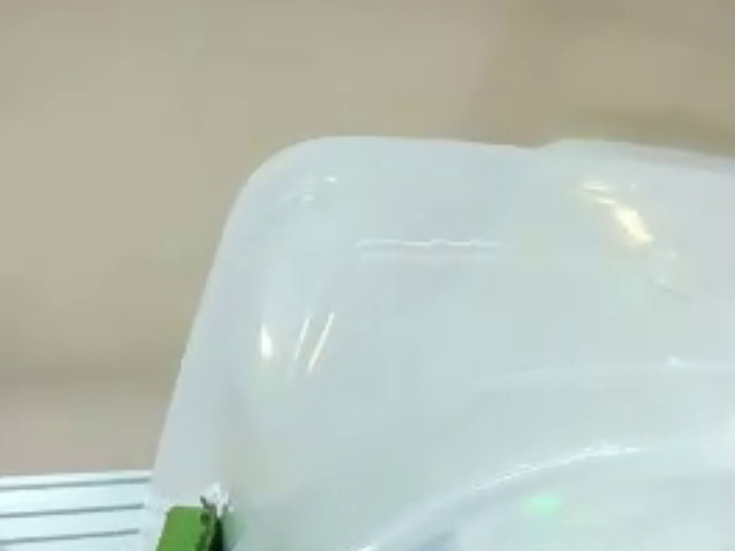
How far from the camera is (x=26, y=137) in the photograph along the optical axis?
33.0 cm

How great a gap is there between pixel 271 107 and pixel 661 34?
0.19 metres

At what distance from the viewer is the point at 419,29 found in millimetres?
376

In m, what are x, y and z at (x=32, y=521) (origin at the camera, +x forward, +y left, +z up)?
(0.671, 0.234, -0.175)

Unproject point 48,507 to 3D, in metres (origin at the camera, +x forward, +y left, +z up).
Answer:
(0.672, 0.222, -0.164)

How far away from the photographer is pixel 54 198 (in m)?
0.35

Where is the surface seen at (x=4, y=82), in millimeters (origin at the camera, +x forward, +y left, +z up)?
(313, 117, 65)

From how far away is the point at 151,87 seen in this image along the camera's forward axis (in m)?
0.34

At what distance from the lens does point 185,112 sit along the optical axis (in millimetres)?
353

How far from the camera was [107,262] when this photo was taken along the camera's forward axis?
0.38 m

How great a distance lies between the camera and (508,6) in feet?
1.27

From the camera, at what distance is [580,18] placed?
40.9 cm

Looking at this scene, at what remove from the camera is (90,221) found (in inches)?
14.31
